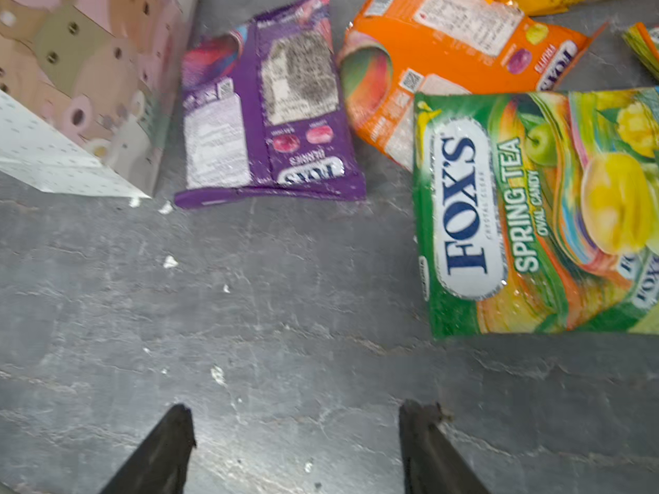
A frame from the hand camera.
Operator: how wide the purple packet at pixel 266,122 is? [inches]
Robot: 4.7 in
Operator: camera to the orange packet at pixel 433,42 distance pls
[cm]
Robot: 23.2 cm
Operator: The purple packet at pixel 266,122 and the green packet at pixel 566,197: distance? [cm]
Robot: 17.9 cm
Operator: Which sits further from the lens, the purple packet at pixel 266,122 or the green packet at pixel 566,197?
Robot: The purple packet
